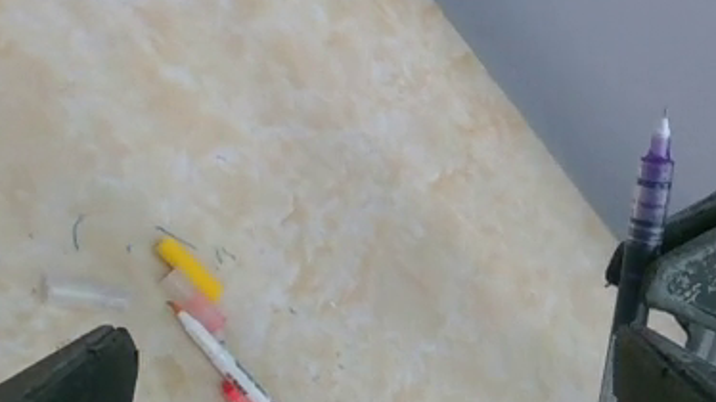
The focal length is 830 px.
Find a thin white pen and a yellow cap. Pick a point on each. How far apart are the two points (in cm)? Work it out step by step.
Thin white pen: at (203, 335), depth ≈ 42.5 cm
Yellow cap: at (169, 247), depth ≈ 43.5 cm
Offset in the image plane ≈ 4.9 cm
Depth offset = 43.5 - 42.5 = 1.0 cm
Straight-line distance = sqrt(offset in the image plane^2 + depth offset^2) = sqrt(4.9^2 + 1.0^2) = 5.0 cm
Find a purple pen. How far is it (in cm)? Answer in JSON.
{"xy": [648, 219], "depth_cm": 22.6}
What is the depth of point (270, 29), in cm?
56.9
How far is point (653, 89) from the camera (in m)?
0.727
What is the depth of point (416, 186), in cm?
59.4
